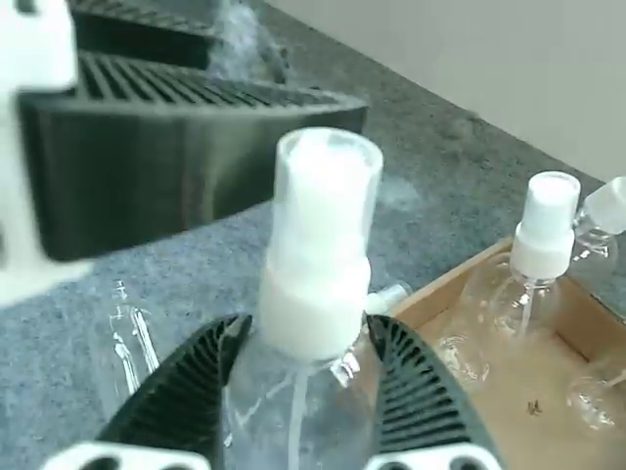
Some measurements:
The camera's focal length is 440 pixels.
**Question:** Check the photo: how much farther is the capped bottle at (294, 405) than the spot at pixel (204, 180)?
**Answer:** 0.030 m

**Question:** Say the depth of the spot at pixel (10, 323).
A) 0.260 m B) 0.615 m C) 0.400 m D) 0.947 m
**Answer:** A

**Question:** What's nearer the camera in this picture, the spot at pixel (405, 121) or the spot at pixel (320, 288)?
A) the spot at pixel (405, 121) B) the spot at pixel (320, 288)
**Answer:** B

